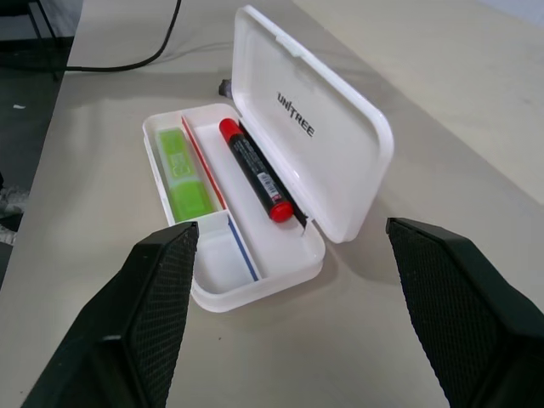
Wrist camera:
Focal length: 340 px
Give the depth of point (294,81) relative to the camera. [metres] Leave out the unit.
0.220
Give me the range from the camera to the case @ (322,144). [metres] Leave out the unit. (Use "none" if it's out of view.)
0.207
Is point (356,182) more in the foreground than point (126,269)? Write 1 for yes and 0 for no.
0
